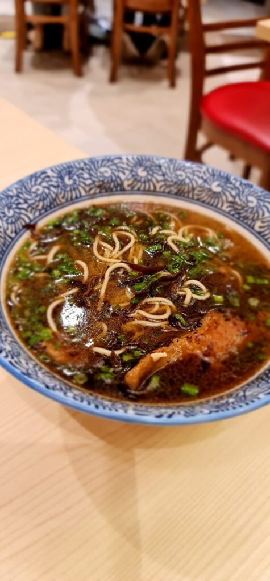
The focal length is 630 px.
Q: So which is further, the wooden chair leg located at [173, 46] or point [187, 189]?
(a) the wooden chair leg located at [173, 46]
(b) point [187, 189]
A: (a) the wooden chair leg located at [173, 46]
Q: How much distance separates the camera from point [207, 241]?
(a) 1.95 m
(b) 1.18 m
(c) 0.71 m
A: (b) 1.18 m
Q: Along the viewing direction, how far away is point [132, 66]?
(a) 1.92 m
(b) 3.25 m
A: (b) 3.25 m
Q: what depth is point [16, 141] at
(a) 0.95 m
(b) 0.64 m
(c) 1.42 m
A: (c) 1.42 m
